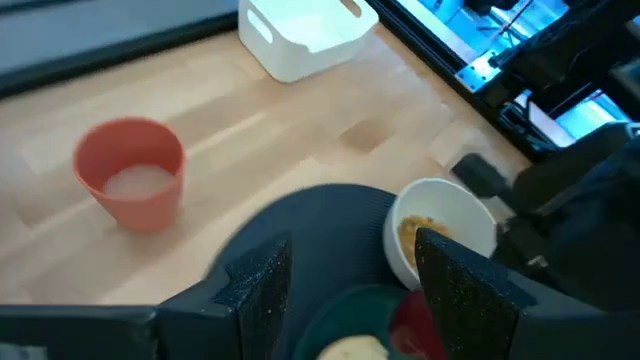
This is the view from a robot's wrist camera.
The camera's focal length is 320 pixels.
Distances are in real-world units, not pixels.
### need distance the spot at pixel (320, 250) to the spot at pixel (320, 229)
2.6 cm.

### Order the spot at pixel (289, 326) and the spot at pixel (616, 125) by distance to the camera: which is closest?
The spot at pixel (289, 326).

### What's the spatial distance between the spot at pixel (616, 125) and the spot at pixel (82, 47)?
69.1 cm.

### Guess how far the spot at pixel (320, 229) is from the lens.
39.3 cm.

